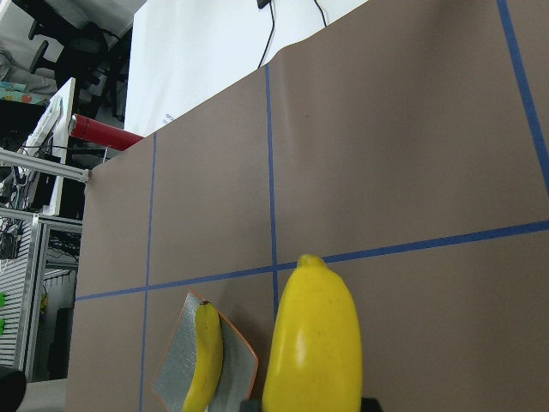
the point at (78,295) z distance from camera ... 116.5 centimetres
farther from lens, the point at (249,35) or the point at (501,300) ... The point at (249,35)
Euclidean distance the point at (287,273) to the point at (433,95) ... 34.0 centimetres
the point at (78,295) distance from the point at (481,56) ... 116.6 centimetres
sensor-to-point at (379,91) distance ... 58.9 centimetres
